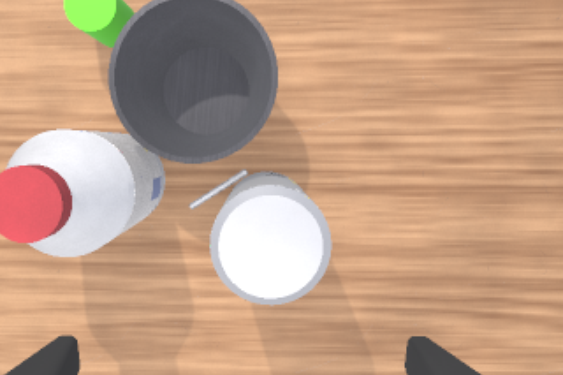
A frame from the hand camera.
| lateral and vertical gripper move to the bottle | Left by 0.067 meters and up by 0.012 meters. |
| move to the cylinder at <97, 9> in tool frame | Left by 0.077 meters, up by 0.078 meters and forward by 0.201 meters. |
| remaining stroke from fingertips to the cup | 0.246 meters. |
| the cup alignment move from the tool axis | Left by 0.030 meters and up by 0.035 meters. |
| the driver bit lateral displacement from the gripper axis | Left by 0.013 meters. |
